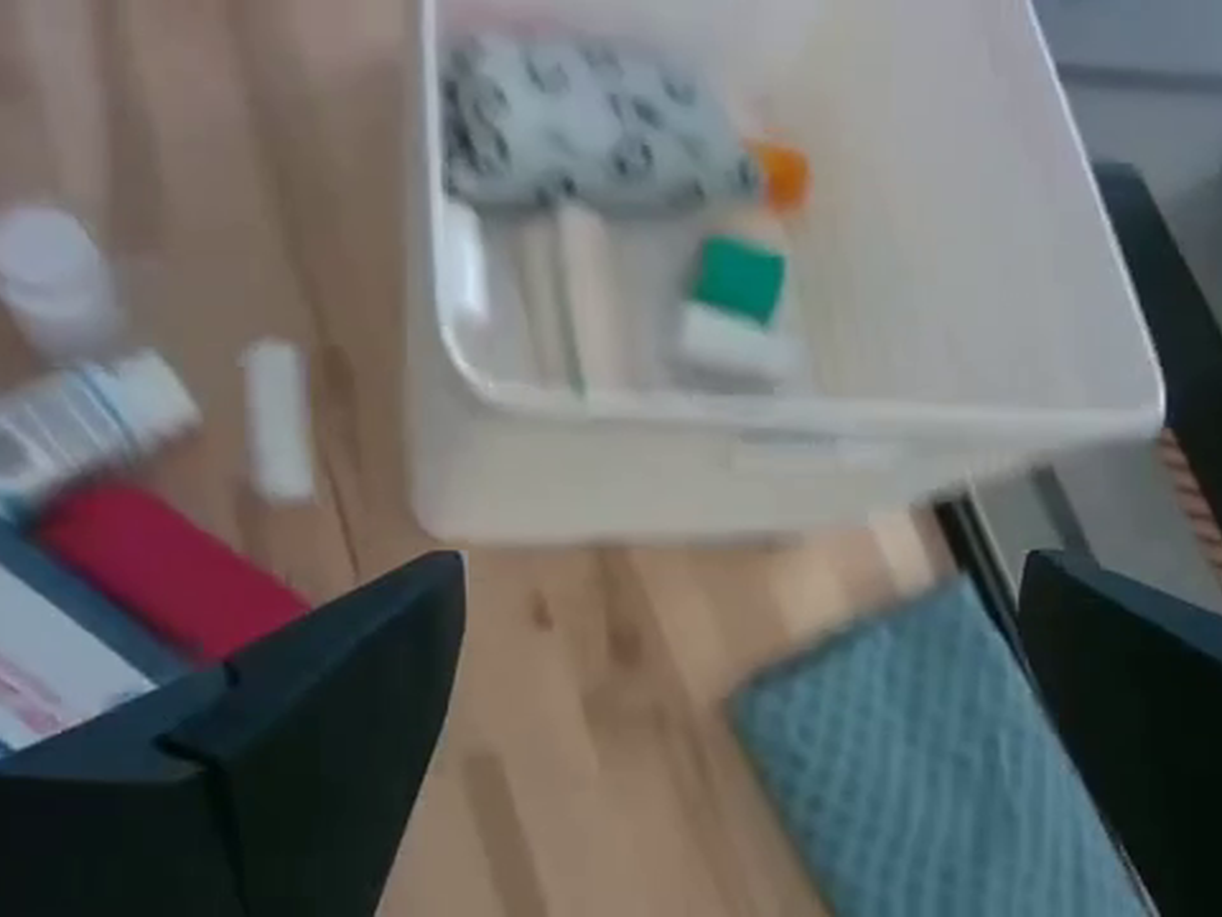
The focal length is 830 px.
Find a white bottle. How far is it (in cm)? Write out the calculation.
Pixel: (100, 411)
Endpoints: (41, 382), (89, 474)
Apparent size = sqrt((89 - 41)^2 + (474 - 382)^2) = 104 px
True size ≈ 4.1 cm
Distance = focal length * true size / apparent size = 830 * 4.1 / 104 = 32.7 cm
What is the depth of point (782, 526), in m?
0.466
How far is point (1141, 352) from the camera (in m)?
0.348
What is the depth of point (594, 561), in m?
0.447
